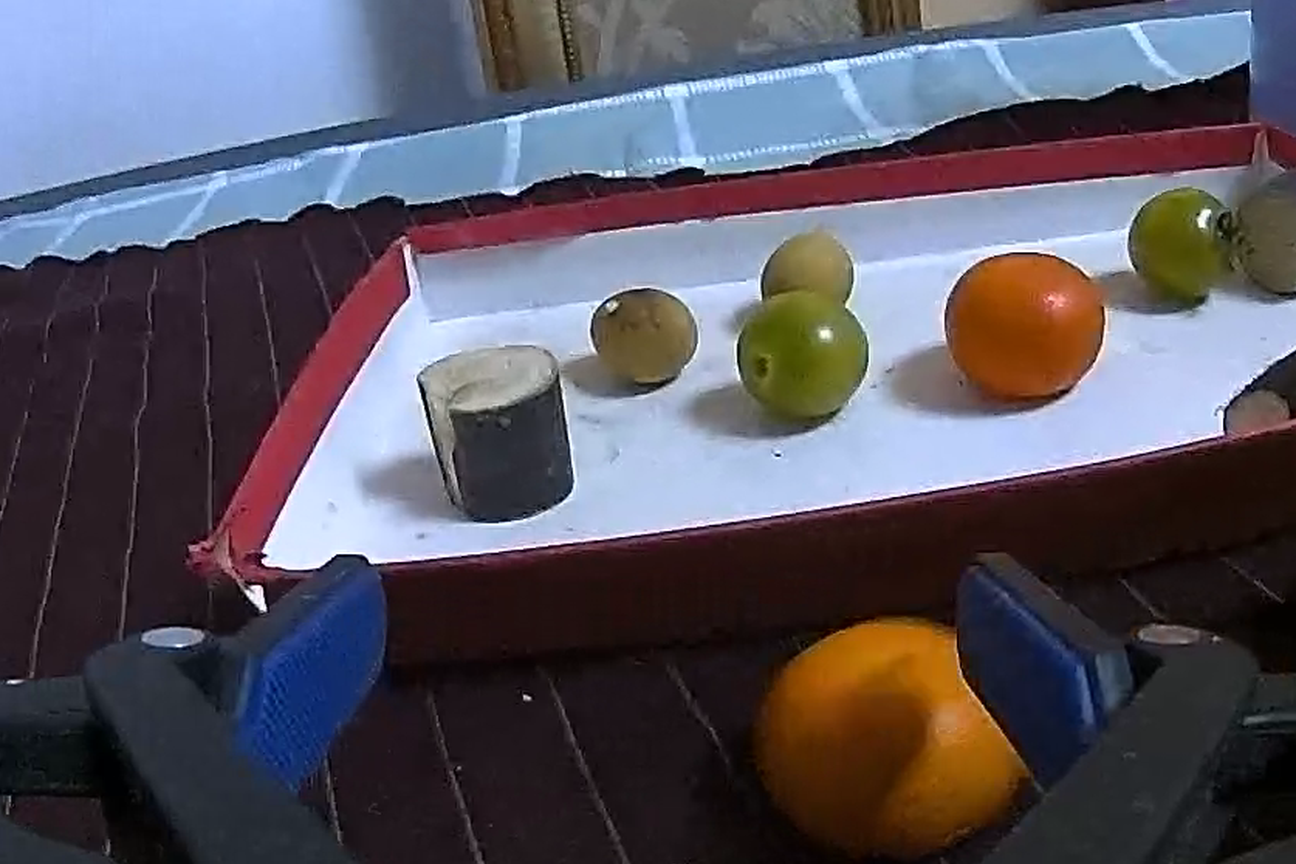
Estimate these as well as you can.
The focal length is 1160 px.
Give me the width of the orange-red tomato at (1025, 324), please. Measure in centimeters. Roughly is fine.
Somewhere near 4 cm.
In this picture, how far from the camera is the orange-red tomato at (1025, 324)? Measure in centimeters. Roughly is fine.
I'd say 29 cm.
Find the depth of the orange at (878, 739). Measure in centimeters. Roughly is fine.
Depth: 17 cm.
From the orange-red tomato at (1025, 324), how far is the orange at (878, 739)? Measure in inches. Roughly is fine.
Looks like 6 in.
